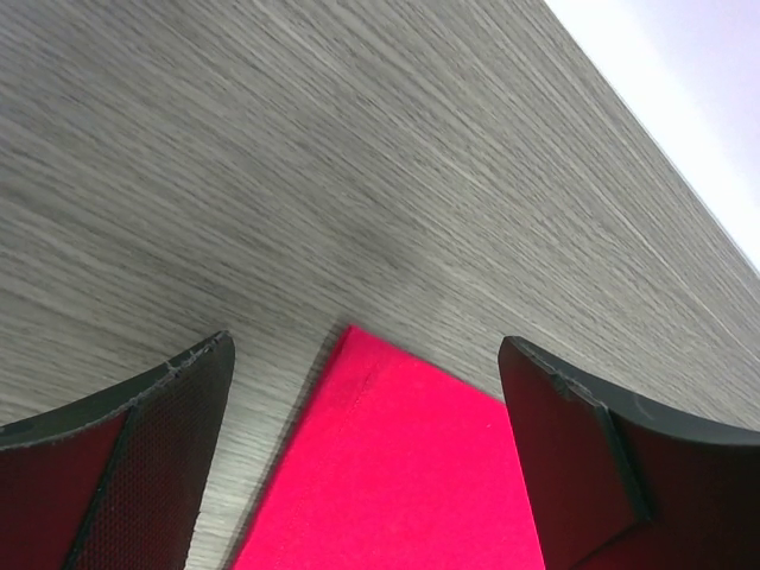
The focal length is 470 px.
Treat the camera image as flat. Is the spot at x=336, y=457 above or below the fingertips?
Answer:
Below.
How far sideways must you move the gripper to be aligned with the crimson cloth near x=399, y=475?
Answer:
0.011 m right.
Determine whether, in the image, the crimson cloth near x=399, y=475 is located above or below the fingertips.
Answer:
Below.
